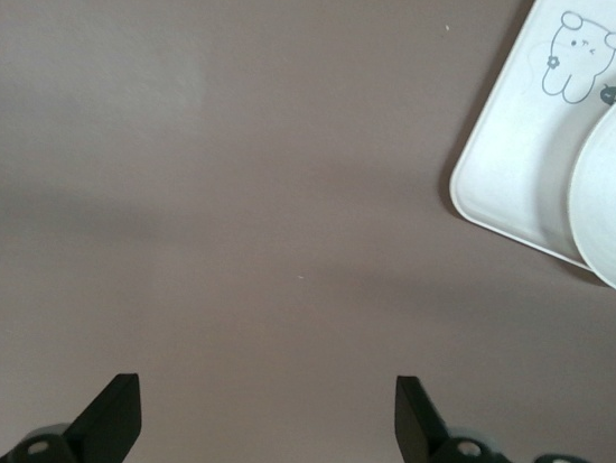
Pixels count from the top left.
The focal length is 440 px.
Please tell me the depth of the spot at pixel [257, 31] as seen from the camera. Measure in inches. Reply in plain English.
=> The camera is 14.0 inches from the spot at pixel [257, 31].
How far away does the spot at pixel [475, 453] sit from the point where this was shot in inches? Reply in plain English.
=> It's roughly 4.0 inches from the lens.
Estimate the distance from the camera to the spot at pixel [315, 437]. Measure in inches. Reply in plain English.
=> Its depth is about 17.4 inches.
